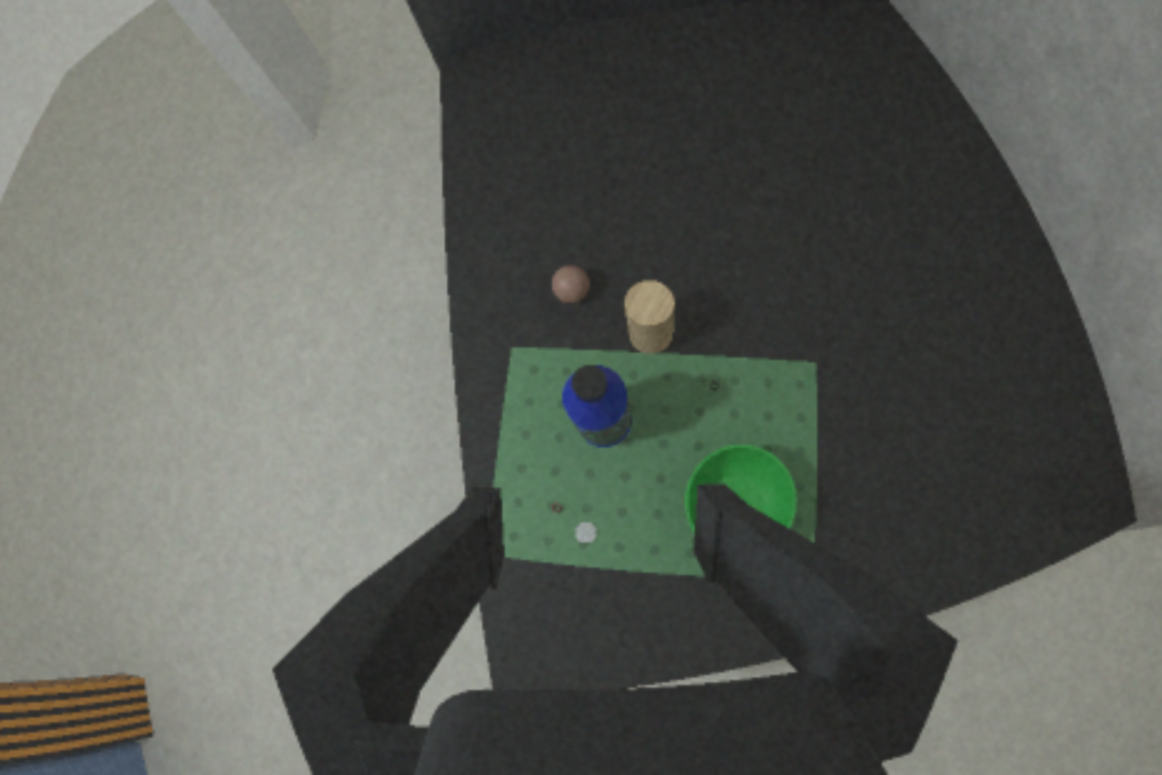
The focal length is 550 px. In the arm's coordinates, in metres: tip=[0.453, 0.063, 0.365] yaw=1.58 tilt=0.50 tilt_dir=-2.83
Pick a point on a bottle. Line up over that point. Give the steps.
Bottle: at (598, 406)
Spot straight below the gripper: (638, 541)
Offset right in the image ≈ -0.028 m
Offset up in the image ≈ 0.114 m
Image right, in the arm's axes = (cos(yaw), sin(yaw)) = (cos(1.58), sin(1.58)) = (-0.009, 1.000)
Image up, in the arm's axes = (-sin(yaw), cos(yaw)) = (-1.000, -0.009)
Move = offset right × image right + offset up × image up = -0.028 × (-0.009, 1.000) + 0.114 × (-1.000, -0.009) = (-0.114, -0.029) m
New position = tip + move = (0.453, 0.063) + (-0.114, -0.029) = (0.339, 0.034) m
Length of the move = √((-0.114)² + (-0.029)²) = 0.118 m
Lined up before moving (within 0.02 m)? 0.118 ≥ 0.02, so no
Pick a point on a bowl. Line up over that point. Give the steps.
Bowl: at (748, 478)
Spot straight below the gripper: (638, 541)
Offset right in the image ≈ 0.116 m
Offset up in the image ≈ 0.059 m
Image right, in the arm's axes = (cos(yaw), sin(yaw)) = (cos(1.58), sin(1.58)) = (-0.009, 1.000)
Image up, in the arm's axes = (-sin(yaw), cos(yaw)) = (-1.000, -0.009)
Move = offset right × image right + offset up × image up = 0.116 × (-0.009, 1.000) + 0.059 × (-1.000, -0.009) = (-0.060, 0.115) m
New position = tip + move = (0.453, 0.063) + (-0.060, 0.115) = (0.393, 0.178) m
Length of the move = √((-0.060)² + 0.115²) = 0.130 m
Lined up before moving (within 0.02 m)? 0.130 ≥ 0.02, so no
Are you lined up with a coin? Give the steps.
Coin: at (585, 531)
Spot straight below the gripper: (638, 541)
Offset right in the image ≈ -0.055 m
Offset up in the image ≈ 0.013 m
Image right, in the arm's axes = (cos(yaw), sin(yaw)) = (cos(1.58), sin(1.58)) = (-0.009, 1.000)
Image up, in the arm's axes = (-sin(yaw), cos(yaw)) = (-1.000, -0.009)
Move = offset right × image right + offset up × image up = -0.055 × (-0.009, 1.000) + 0.013 × (-1.000, -0.009) = (-0.013, -0.055) m
New position = tip + move = (0.453, 0.063) + (-0.013, -0.055) = (0.440, 0.008) m
Length of the move = √((-0.013)² + (-0.055)²) = 0.057 m
Lined up (within 0.02 m)? 0.057 ≥ 0.02, so no
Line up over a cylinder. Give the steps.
Cylinder: at (650, 316)
Spot straight below the gripper: (638, 541)
Offset right in the image ≈ 0.023 m
Offset up in the image ≈ 0.213 m
Image right, in the arm's axes = (cos(yaw), sin(yaw)) = (cos(1.58), sin(1.58)) = (-0.009, 1.000)
Image up, in the arm's axes = (-sin(yaw), cos(yaw)) = (-1.000, -0.009)
Move = offset right × image right + offset up × image up = 0.023 × (-0.009, 1.000) + 0.213 × (-1.000, -0.009) = (-0.213, 0.021) m
New position = tip + move = (0.453, 0.063) + (-0.213, 0.021) = (0.240, 0.084) m
Length of the move = √((-0.213)² + 0.021²) = 0.214 m
Lined up before moving (within 0.02 m)? 0.214 ≥ 0.02, so no
